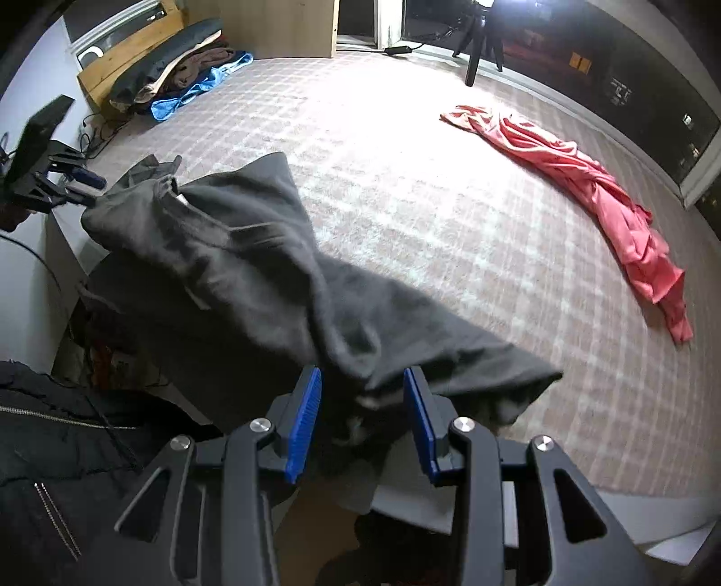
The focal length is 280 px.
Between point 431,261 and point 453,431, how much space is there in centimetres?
18.2

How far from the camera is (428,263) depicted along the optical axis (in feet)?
0.785

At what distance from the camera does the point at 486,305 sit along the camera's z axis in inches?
8.76

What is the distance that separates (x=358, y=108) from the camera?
1.125 ft

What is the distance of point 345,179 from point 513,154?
0.763ft

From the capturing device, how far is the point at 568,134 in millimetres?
334

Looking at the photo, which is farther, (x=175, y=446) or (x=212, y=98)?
(x=212, y=98)

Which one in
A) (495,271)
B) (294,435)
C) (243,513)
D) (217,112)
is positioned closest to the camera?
(243,513)

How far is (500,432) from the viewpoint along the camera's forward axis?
183mm

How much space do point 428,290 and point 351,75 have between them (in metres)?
0.460

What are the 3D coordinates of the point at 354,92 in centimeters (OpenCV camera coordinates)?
(-1.3, -34.5, 36.7)

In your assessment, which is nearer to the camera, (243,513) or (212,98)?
(243,513)

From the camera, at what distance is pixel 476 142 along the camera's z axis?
1.007 feet

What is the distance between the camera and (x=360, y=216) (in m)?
0.260

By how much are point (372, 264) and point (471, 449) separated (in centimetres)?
18.9

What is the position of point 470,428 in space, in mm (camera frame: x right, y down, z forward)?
(34, 40, 76)

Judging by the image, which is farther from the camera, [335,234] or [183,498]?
[335,234]

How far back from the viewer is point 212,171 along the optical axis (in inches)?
11.96

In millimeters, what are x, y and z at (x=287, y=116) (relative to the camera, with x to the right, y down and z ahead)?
(-115, -281, 345)

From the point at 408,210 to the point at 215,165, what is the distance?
0.270 m

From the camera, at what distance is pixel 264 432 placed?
0.075m

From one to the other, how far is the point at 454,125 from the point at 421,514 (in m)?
0.451

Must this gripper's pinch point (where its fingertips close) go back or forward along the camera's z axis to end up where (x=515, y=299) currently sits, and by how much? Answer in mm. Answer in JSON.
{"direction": "forward", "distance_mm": 94}

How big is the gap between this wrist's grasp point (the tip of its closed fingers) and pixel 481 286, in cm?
15.3

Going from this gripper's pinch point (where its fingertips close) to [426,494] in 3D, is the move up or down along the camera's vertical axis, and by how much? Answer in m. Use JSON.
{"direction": "down", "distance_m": 0.113}

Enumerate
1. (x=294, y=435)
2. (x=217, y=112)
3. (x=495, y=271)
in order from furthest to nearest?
(x=217, y=112), (x=495, y=271), (x=294, y=435)

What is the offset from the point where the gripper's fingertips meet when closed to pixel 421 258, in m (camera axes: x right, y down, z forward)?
(0.051, -0.074, 0.112)
